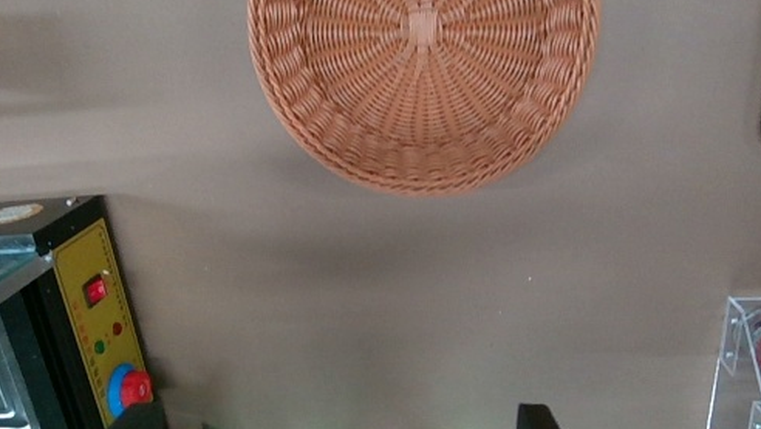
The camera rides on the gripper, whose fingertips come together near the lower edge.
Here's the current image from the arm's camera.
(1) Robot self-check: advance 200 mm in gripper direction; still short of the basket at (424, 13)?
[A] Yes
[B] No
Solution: A
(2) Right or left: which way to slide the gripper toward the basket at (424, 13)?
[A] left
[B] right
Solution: B
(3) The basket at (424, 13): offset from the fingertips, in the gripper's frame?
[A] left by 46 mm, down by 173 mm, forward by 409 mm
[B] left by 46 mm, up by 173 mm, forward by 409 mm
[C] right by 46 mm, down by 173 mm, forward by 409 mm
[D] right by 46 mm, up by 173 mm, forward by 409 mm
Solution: D
